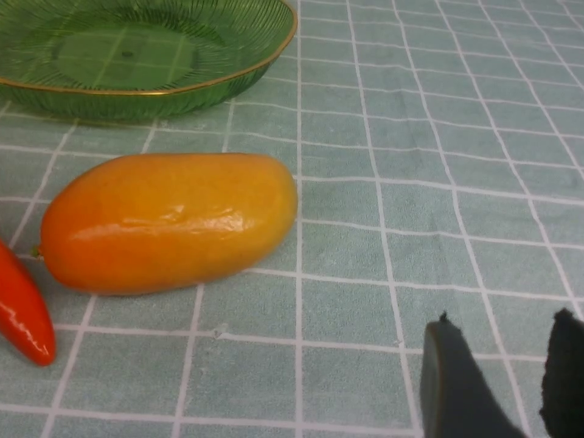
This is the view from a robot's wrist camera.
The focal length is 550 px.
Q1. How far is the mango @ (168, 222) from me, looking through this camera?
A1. The depth is 23 cm.

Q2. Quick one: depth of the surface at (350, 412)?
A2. Close to 23 cm.

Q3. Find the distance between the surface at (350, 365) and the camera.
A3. That's 24 cm.

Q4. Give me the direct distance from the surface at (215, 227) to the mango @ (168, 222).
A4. Estimated: 2 cm.

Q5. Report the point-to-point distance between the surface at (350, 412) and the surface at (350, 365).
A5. That's roughly 2 cm.

